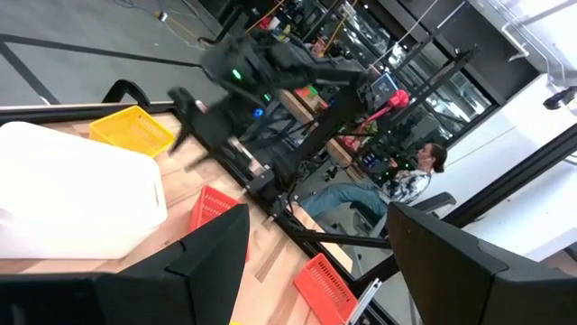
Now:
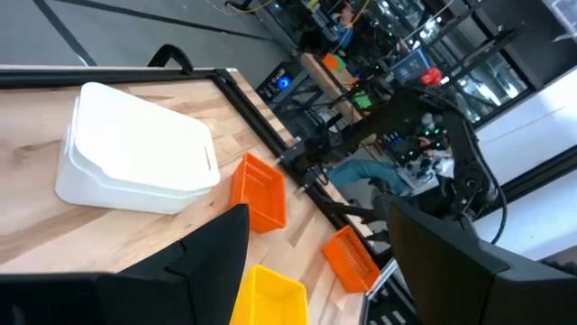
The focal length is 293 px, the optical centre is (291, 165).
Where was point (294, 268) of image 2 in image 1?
[262, 306]
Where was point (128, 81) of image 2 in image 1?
[74, 119]
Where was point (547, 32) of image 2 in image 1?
[502, 52]
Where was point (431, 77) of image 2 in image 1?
[399, 98]
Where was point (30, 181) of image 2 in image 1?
out of view
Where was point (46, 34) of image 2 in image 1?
[6, 77]
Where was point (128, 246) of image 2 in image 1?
hidden
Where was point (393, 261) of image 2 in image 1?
[372, 285]
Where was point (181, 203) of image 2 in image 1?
[127, 245]
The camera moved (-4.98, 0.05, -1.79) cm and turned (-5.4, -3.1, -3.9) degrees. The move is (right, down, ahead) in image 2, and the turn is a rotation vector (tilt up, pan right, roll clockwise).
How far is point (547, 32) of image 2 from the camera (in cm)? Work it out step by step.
Match in image 1: (502, 52)
Lens distortion: small
With the camera's turn undone = (502, 52) rotated by (5.4, 3.1, 3.9) degrees = (546, 30)
Shift in y = 30 − 32 = -2 px, too small to triangulate
Depth by eye ≈ 412.3 cm
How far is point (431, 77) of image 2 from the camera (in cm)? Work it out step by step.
Match in image 1: (399, 98)
Lens distortion: small
With the camera's turn undone = (399, 98) rotated by (5.4, 3.1, 3.9) degrees = (426, 75)
Shift in x = 426 − 431 = -5 px, too small to triangulate
Depth by eye ≈ 213.6 cm
